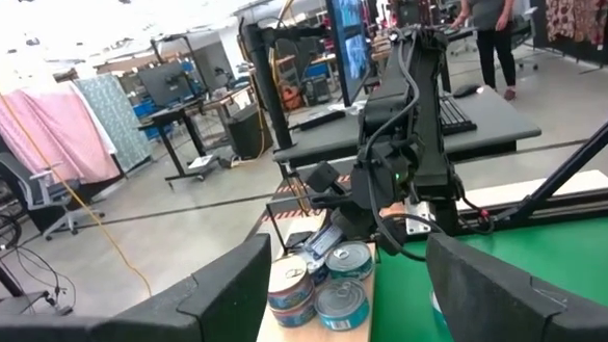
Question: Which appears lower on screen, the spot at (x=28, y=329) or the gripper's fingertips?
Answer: The spot at (x=28, y=329) is lower in the photo.

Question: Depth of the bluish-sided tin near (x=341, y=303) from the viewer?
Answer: 52.7 cm, roughly.

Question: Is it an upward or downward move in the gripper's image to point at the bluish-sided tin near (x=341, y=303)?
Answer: Move down in the image.

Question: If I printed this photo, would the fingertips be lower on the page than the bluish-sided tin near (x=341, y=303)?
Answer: No.

